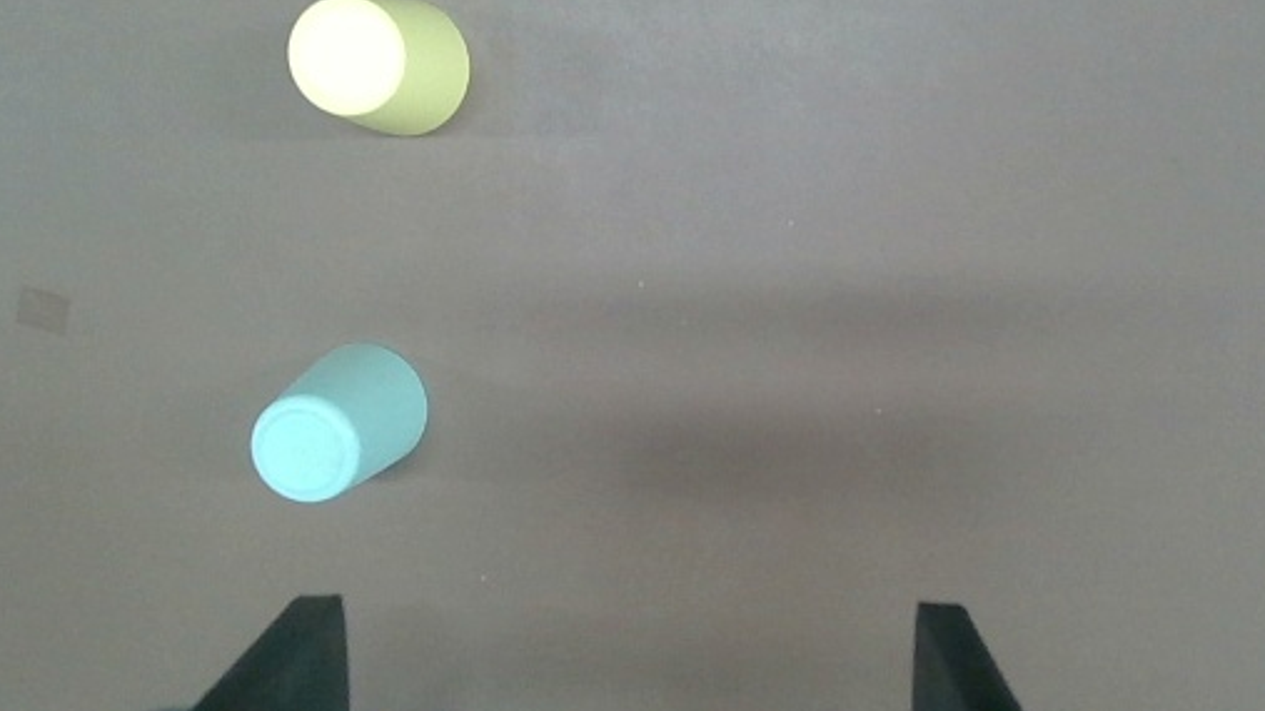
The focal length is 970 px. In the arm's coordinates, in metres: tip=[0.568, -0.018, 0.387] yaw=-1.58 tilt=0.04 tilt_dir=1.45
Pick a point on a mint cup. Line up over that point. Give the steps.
Mint cup: at (353, 417)
Spot straight below the gripper: (706, 301)
Error right in the picture: about -0.178 m
Error up in the picture: about -0.048 m
Picture right, in the arm's axes = (cos(yaw), sin(yaw)) = (cos(-1.58), sin(-1.58)) = (-0.009, -1.000)
Picture up, in the arm's axes = (-sin(yaw), cos(yaw)) = (1.000, -0.009)
Move = error right * picture right + error up * picture up = -0.178 * (-0.009, -1.000) + (-0.048) * (1.000, -0.009) = (-0.046, 0.178) m
Goal = tip + move = (0.568, -0.018) + (-0.046, 0.178) = (0.522, 0.160) m
Length of the move = sqrt((-0.046)^2 + 0.178^2) = 0.184 m
Already lined up (within 0.02 m)? 0.184 >= 0.02, so no
